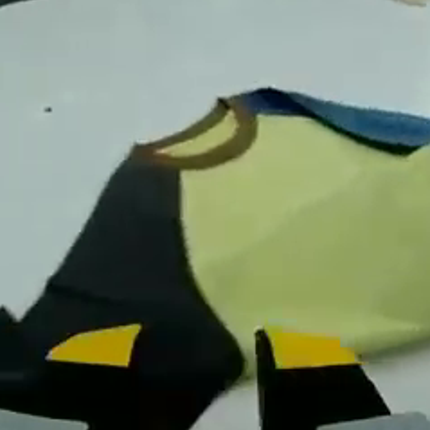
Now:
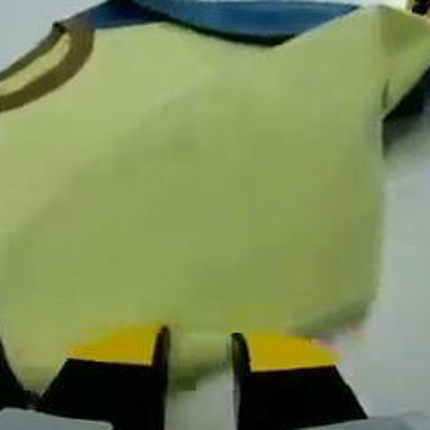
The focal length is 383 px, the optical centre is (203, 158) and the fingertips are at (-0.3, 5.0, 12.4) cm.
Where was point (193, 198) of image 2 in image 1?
[351, 259]
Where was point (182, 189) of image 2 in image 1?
[344, 253]
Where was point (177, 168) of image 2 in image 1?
[340, 240]
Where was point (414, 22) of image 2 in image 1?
out of view
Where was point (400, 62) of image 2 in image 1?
out of view
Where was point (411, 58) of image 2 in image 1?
out of view
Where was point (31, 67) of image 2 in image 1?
[207, 135]
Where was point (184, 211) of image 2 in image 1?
[346, 267]
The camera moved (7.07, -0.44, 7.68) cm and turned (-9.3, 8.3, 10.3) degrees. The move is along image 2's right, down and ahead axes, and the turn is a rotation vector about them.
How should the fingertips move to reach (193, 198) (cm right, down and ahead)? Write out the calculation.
In image 1: (351, 259)
Lens distortion: too large to triangulate
Estimated depth ≈ 16.3 cm
Right of the camera = (x − centre x) × depth ÷ focal length = (193 − 203) × 16.3 ÷ 383 = -0.4 cm
Down from the camera = (y − centre y) × depth ÷ focal length = (198 − 158) × 16.3 ÷ 383 = 1.7 cm
From the fingertips = (right, down, depth) − fingertips = (-0.4, 1.7, 16.3) − (-0.3, 5.0, 12.4) = (-0.1, -3.3, 3.9) cm
Between the fingers? no
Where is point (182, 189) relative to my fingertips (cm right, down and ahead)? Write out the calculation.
In image 1: (344, 253)
Lens distortion: too large to triangulate
Estimated depth ≈ 16.6 cm
Right of the camera = (x − centre x) × depth ÷ focal length = (182 − 203) × 16.6 ÷ 383 = -0.9 cm
Down from the camera = (y − centre y) × depth ÷ focal length = (189 − 158) × 16.6 ÷ 383 = 1.3 cm
From the fingertips = (right, down, depth) − fingertips = (-0.9, 1.3, 16.6) − (-0.3, 5.0, 12.4) = (-0.6, -3.7, 4.2) cm
Between the fingers? no
